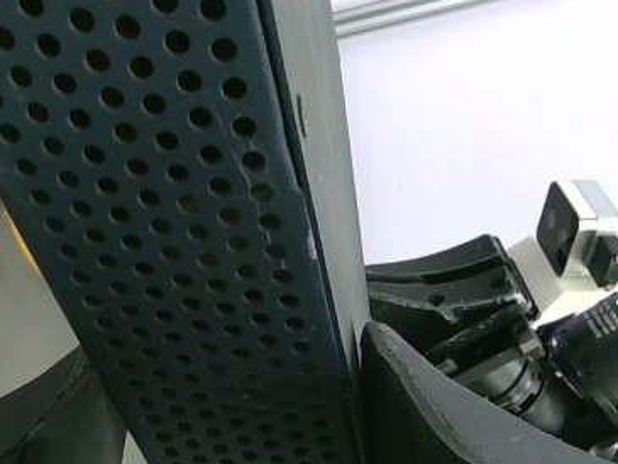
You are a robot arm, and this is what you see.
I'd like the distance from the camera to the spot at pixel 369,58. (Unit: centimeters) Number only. 96.3
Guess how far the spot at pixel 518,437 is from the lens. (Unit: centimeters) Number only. 8.5
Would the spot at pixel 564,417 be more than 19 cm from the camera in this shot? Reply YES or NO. YES
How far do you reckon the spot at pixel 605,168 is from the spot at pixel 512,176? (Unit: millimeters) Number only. 114
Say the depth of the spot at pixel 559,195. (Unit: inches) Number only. 14.7
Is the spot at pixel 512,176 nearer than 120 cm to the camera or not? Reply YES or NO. YES
